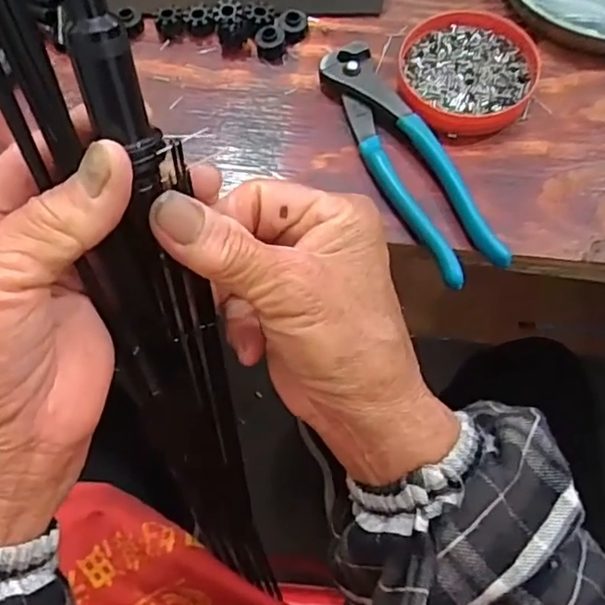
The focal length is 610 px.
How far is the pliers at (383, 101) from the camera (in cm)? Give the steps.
Opposite edges: (354, 43), (504, 268)
Real span parallel to the image plane ≈ 15.2 cm
Span in pixels = √((504 - 354)² + (268 - 43)²) = 270 px
Depth = focal length · real span / span in pixels = 610 · 15.2 / 270 = 34.3 cm
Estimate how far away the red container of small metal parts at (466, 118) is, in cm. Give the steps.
Opposite edges: (397, 71), (540, 71)
Real span parallel to the image plane ≈ 8.6 cm
Span in pixels = 540 - 397 = 143 px
Depth = focal length · real span / span in pixels = 610 · 8.6 / 143 = 36.7 cm
